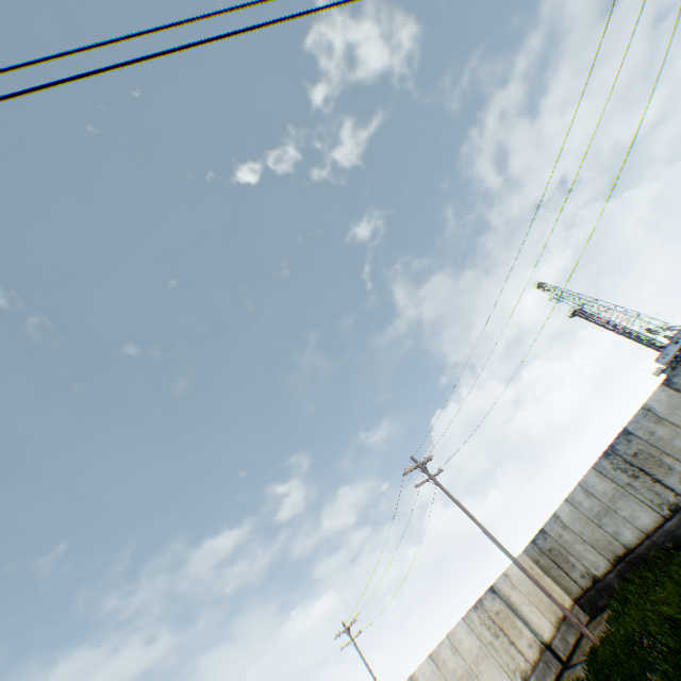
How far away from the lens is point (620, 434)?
47.9 ft

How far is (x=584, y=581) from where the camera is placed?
16.8 metres

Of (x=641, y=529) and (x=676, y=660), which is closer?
(x=676, y=660)

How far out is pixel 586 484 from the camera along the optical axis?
16.0 metres

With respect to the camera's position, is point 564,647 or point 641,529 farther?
point 564,647

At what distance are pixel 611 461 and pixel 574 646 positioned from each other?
9296 millimetres

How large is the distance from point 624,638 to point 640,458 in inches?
263

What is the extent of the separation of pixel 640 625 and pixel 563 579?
7.81 meters

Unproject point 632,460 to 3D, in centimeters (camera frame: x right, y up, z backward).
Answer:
(1238, -508, -1444)

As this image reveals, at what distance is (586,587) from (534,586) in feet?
7.63

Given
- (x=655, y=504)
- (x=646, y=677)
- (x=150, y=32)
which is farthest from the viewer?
(x=655, y=504)

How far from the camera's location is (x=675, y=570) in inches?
461

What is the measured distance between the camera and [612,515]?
15.4 m

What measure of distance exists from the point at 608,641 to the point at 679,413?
8.54m

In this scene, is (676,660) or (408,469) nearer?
(676,660)

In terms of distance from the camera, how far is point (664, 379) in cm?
1319

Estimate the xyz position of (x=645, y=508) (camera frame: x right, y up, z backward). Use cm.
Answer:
(1286, -707, -1437)

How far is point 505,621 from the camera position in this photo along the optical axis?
16.0 meters

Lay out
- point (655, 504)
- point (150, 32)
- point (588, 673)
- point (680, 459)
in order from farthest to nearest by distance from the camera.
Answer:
point (655, 504) → point (680, 459) → point (588, 673) → point (150, 32)

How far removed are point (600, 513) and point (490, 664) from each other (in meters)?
8.21

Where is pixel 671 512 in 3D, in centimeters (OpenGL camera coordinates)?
(1333, -691, -1370)

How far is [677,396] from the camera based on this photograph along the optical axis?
13.0 m

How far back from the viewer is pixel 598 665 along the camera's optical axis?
445 inches
